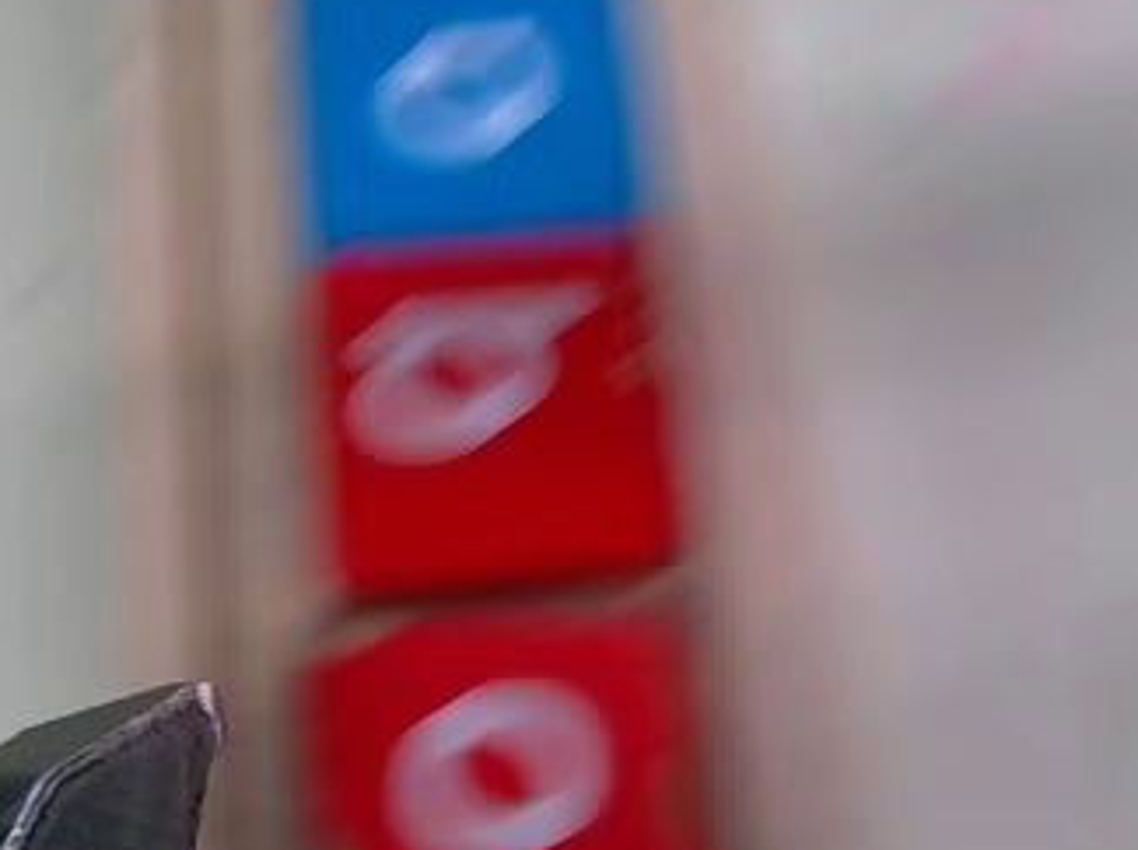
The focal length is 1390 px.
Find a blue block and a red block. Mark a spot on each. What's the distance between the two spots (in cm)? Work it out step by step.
Blue block: pixel (463, 78), depth ~ 13.0 cm
Red block: pixel (509, 760), depth ~ 11.1 cm
Difference across the image ~ 6.3 cm
Depth difference = 13.0 - 11.1 = 1.9 cm
Straight-line distance = sqrt(difference across the image**2 + depth difference**2) = sqrt(6.3**2 + 1.9**2) = 6.6 cm
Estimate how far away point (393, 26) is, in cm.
13.1
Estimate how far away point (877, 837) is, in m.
0.117
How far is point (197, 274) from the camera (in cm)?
12.9
